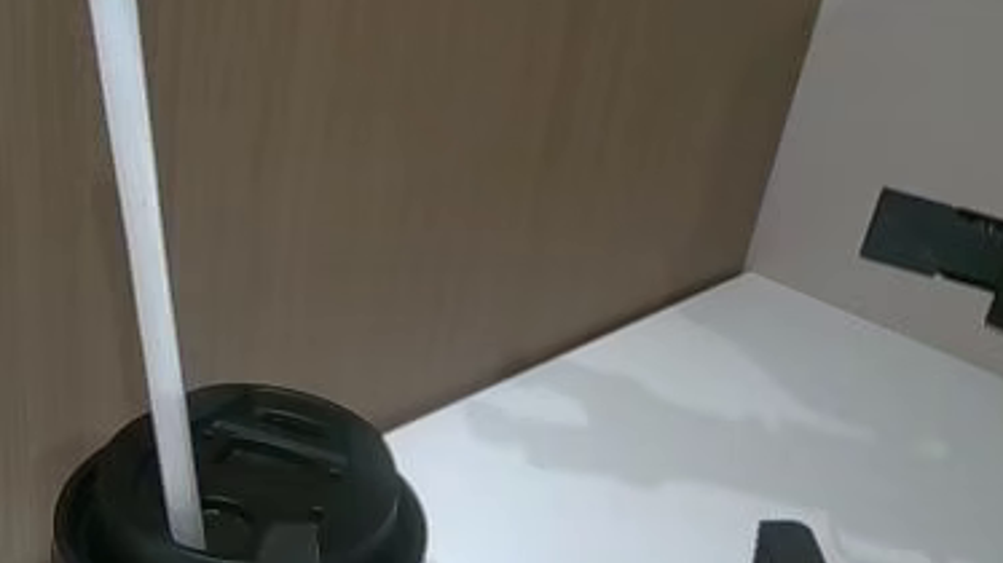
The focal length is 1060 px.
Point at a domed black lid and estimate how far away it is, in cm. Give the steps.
Pixel: (282, 457)
Edges: (58, 502), (422, 523)
Span in the image = √((422 - 58)² + (523 - 502)²) = 365 px
Physical span ≈ 8.5 cm
Distance = focal length · physical span / span in the image = 1060 · 8.5 / 365 = 24.7 cm
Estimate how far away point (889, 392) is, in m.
0.630
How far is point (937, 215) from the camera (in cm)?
25.7
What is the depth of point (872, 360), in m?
0.675
